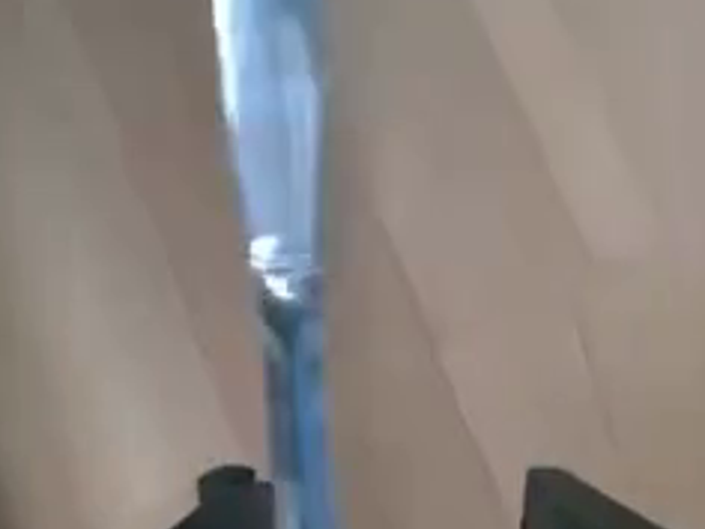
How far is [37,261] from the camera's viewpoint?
219mm

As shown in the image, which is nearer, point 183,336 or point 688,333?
point 688,333

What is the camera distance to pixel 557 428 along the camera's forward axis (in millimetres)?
170

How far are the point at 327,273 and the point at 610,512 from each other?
4.07 inches

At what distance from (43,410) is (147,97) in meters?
0.074

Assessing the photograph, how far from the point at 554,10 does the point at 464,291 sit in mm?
52

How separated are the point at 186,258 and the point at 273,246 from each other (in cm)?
2.5

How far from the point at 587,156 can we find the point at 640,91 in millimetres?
14

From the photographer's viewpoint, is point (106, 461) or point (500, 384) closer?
point (500, 384)

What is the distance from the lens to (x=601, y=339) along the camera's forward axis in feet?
0.553

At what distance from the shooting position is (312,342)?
0.615 ft

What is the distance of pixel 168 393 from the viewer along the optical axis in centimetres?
20.3

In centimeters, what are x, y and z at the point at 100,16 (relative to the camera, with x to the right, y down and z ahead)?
(-5.6, -5.4, 21.7)

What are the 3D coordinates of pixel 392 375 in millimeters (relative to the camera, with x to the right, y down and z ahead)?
(7, 21, 183)

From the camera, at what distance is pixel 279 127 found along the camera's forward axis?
0.188m

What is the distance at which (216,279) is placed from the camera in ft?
0.657

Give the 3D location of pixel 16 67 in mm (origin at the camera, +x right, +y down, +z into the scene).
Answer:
(-78, -45, 226)

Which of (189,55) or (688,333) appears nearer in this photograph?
(688,333)

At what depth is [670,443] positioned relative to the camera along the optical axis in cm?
16.3

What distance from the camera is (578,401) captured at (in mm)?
169

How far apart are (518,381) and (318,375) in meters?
0.039
